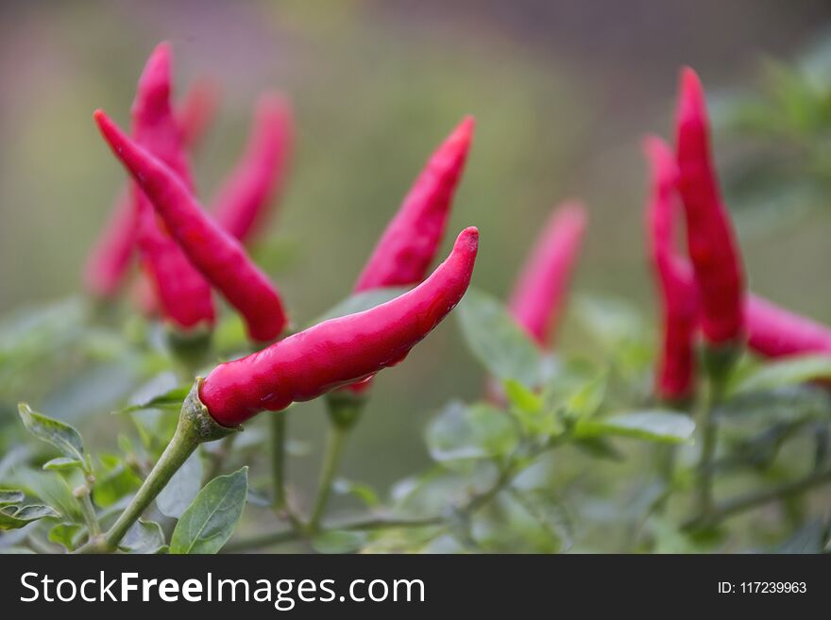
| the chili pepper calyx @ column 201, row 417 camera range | 233 millimetres. |
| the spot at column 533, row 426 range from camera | 278 millimetres. |
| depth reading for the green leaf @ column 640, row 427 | 265 millimetres. |
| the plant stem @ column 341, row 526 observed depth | 276 millimetres. |
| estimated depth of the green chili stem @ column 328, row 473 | 283 millimetres. |
